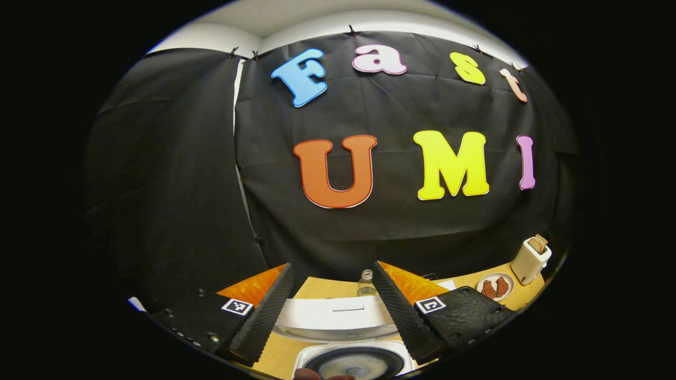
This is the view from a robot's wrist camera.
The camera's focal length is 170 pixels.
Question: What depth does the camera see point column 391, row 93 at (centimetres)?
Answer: roughly 51.1 cm

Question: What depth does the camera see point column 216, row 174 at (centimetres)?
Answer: roughly 54.0 cm

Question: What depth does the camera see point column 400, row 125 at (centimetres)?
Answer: roughly 53.8 cm

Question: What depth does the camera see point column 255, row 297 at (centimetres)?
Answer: roughly 7.7 cm

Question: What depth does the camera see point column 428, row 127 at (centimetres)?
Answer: roughly 51.5 cm

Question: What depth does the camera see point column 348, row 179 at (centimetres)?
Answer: roughly 61.5 cm

